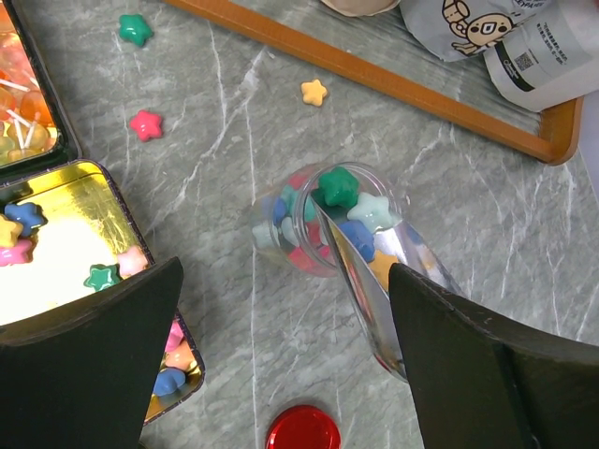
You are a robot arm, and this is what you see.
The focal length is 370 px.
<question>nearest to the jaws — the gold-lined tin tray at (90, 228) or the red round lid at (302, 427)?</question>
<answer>gold-lined tin tray</answer>
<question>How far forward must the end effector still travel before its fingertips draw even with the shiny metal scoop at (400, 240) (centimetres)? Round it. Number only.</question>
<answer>3</answer>
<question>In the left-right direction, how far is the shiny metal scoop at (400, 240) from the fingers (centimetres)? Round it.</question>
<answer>right by 6</answer>
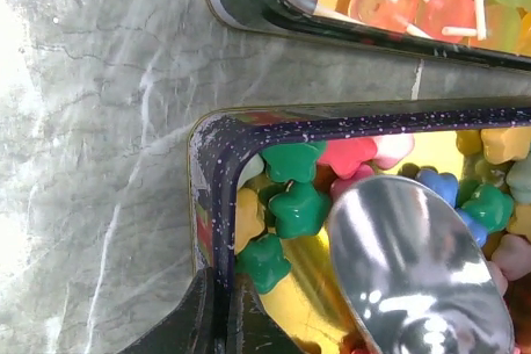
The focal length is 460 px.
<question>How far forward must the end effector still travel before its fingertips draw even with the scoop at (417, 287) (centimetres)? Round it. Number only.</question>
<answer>2</answer>
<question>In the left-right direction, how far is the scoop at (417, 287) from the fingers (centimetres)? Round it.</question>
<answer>right by 8</answer>
